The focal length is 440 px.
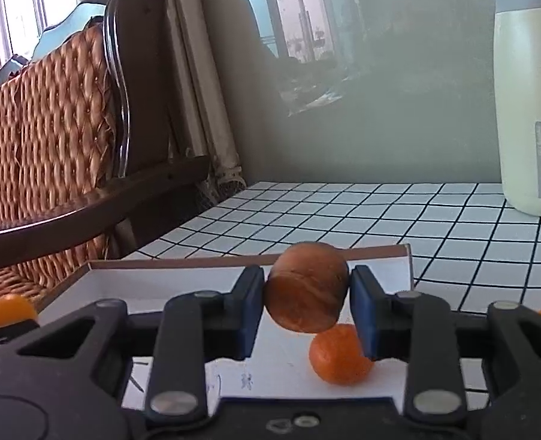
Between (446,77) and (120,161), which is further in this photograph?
(120,161)

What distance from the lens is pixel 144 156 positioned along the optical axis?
72.4 cm

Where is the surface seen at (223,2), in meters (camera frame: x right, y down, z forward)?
(-0.087, -0.376, 0.713)

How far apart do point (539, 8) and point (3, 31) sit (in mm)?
2033

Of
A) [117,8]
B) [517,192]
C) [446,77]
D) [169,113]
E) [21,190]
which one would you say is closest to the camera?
[517,192]

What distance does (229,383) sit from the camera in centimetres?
30.0

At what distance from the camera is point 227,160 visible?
2.625ft

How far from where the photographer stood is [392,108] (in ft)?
1.99

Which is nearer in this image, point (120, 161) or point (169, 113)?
point (120, 161)

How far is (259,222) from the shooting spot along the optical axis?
59.3 cm

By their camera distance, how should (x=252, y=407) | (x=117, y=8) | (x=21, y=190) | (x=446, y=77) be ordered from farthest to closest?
(x=21, y=190) → (x=117, y=8) → (x=446, y=77) → (x=252, y=407)

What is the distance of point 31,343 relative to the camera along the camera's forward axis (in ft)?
0.25

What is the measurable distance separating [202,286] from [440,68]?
40.8cm

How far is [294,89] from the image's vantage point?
0.70 m

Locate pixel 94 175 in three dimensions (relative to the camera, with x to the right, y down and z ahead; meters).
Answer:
(-0.301, -0.070, 0.724)

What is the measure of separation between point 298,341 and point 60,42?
0.85 meters

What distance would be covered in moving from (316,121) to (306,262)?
0.60 metres

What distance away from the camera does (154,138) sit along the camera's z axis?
0.73 meters

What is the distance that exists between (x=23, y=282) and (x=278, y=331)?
3.061 feet

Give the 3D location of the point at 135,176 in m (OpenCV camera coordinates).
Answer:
(-0.215, -0.065, 0.688)

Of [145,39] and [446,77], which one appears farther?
[145,39]

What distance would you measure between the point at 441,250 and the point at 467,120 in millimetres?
232

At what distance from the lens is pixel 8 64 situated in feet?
3.71
